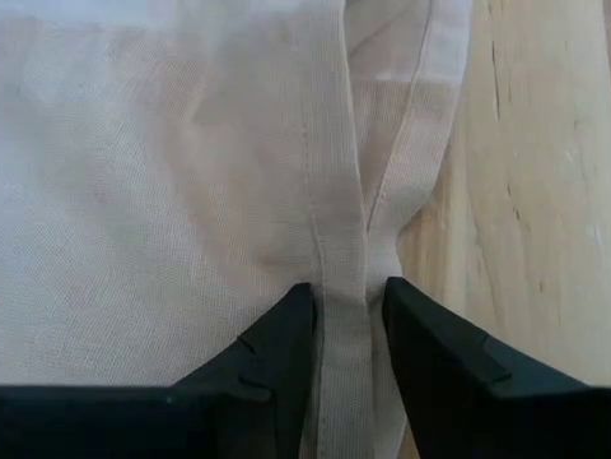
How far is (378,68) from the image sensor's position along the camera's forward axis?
4.74 inches

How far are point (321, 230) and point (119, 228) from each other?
54 mm

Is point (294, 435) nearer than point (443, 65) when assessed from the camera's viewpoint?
Yes

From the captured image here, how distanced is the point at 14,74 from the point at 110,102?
0.031 metres

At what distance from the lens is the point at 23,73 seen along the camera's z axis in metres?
0.122

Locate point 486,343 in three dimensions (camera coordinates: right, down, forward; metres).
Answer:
(0.031, 0.020, 0.070)

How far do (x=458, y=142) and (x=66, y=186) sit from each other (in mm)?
111

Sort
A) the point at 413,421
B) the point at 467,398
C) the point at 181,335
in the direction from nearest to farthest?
the point at 467,398 → the point at 413,421 → the point at 181,335

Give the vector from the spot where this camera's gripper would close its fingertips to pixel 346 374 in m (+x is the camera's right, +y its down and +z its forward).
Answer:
(-0.002, 0.015, -0.010)

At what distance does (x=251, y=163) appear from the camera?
0.383ft

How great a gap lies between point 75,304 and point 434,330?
90mm

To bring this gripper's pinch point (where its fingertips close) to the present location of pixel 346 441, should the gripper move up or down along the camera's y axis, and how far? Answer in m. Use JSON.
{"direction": "down", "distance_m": 0.030}

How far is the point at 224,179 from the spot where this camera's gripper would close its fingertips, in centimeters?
4.9

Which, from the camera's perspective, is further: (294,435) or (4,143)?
(4,143)

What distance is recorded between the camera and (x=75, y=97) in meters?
0.120

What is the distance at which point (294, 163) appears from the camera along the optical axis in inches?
4.51

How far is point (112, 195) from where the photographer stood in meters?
0.113

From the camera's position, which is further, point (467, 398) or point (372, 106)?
point (372, 106)

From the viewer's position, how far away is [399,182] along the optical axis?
0.111m

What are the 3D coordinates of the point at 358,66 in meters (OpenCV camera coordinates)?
(0.016, -0.048, 0.121)

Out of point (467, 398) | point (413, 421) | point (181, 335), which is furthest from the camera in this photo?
point (181, 335)

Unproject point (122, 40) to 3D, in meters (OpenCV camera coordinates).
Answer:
(-0.054, -0.056, 0.123)

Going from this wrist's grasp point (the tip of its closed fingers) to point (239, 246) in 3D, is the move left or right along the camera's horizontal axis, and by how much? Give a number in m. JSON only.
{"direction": "left", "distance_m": 0.029}

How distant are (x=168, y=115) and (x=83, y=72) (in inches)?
1.12

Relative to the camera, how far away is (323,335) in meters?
0.102

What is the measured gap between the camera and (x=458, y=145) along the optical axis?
11.7cm

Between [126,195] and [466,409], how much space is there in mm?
97
